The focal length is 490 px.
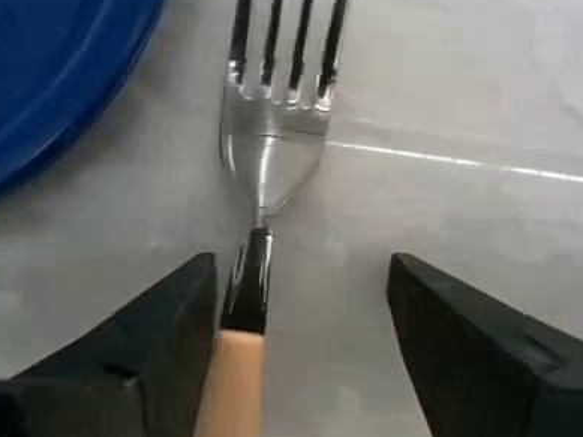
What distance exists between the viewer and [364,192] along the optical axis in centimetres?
11.3

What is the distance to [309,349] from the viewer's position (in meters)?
0.113

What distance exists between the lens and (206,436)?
93 millimetres

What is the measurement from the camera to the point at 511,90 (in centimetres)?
11.2

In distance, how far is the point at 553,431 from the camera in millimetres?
60

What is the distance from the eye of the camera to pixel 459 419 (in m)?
0.081

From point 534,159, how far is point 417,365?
0.056 metres

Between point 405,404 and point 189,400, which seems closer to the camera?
point 189,400

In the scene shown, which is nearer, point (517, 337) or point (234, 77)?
point (517, 337)

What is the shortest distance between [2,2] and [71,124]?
1.59 inches

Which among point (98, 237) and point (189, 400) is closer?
point (189, 400)

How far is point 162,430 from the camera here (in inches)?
2.62

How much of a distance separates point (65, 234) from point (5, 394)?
8.6cm

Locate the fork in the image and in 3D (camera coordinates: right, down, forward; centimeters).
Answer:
[275, 126], at (-0.4, -2.0, 10.6)

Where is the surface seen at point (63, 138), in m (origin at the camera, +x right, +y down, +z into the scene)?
(-0.045, -0.016, 0.094)

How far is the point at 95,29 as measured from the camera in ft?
0.307

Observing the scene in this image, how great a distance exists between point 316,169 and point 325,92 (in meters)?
0.018

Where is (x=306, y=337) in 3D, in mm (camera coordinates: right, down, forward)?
(3, 27, 113)
